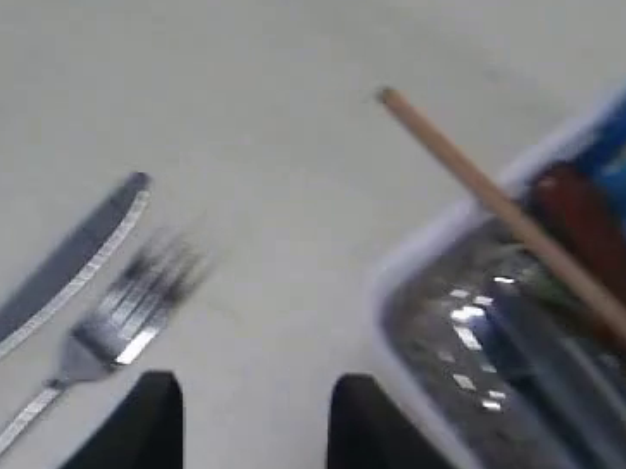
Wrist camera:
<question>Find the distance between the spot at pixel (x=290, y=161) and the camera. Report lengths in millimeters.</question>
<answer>339 millimeters</answer>
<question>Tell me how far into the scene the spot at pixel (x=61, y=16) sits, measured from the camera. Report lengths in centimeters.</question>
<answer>35.6 centimeters</answer>
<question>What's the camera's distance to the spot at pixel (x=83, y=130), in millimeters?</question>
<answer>344 millimeters</answer>
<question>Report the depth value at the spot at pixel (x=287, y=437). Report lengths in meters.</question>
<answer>0.316 meters</answer>
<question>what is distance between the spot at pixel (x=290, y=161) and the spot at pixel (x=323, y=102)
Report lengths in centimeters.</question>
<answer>2.8 centimeters</answer>
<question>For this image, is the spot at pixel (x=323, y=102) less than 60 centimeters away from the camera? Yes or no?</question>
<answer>yes</answer>
